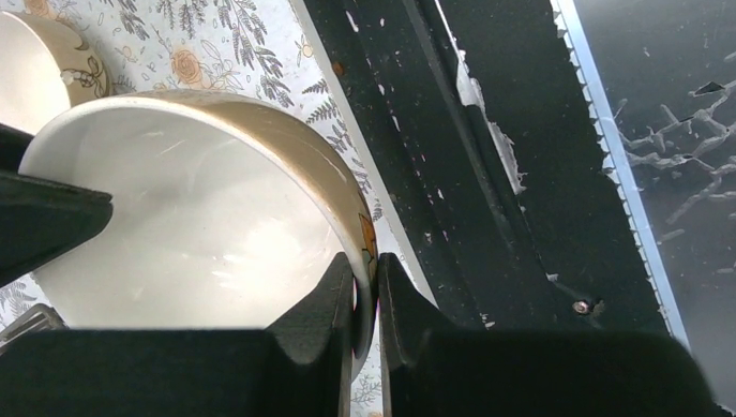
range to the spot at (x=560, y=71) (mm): 263
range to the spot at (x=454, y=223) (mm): 331
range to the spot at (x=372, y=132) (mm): 333
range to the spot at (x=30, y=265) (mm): 141
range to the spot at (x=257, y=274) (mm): 190
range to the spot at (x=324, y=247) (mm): 178
